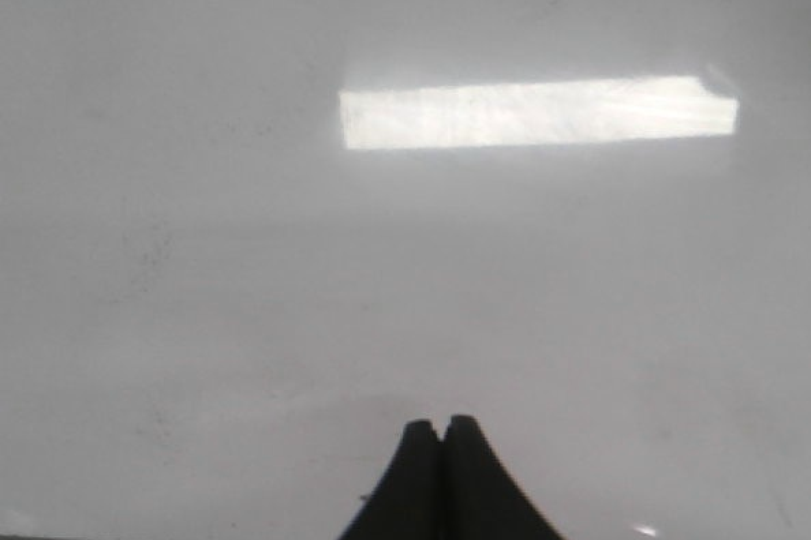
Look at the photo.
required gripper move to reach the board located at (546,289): 26 mm right, then 12 mm up, then 57 mm forward
